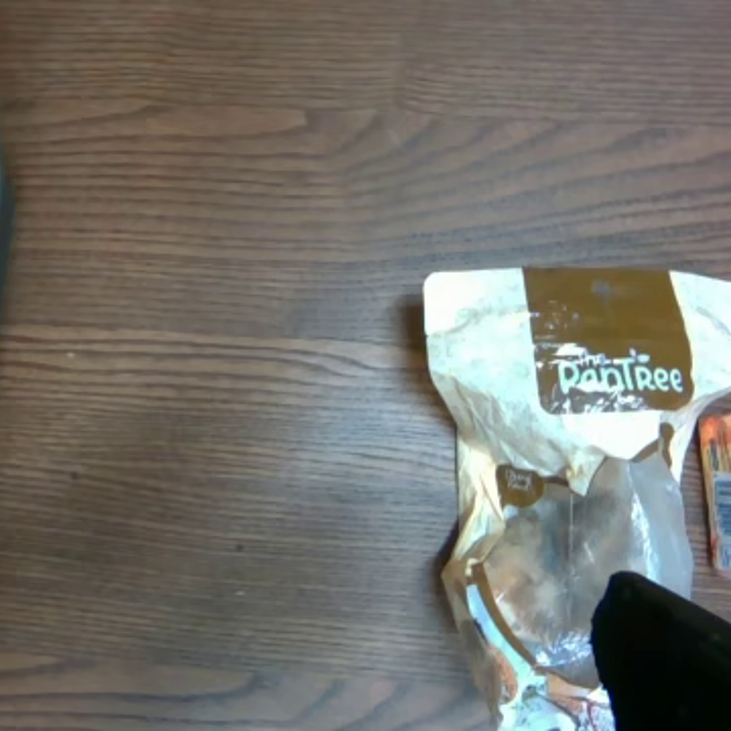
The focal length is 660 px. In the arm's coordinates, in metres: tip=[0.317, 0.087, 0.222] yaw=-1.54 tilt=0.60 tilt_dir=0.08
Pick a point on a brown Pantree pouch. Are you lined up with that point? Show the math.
Brown Pantree pouch: at (585, 356)
Going straight down, the gripper lands at: (290, 505)
Gap right in the picture ≈ 0.123 m
Gap up in the picture ≈ 0.066 m
Picture right, in the arm's axes = (cos(yaw), sin(yaw)) = (cos(-1.54), sin(-1.54)) = (0.031, -1.000)
Picture up, in the arm's axes = (-sin(yaw), cos(yaw)) = (1.000, 0.031)
Move = gap right · picture right + gap up · picture up = 0.123 · (0.031, -1.000) + 0.066 · (1.000, 0.031) = (0.070, -0.121) m
New position = tip + move = (0.317, 0.087) + (0.070, -0.121) = (0.387, -0.034) m
Length of the move = √(0.070² + (-0.121)²) = 0.140 m
Lined up (within 0.02 m)? 0.140 ≥ 0.02, so no
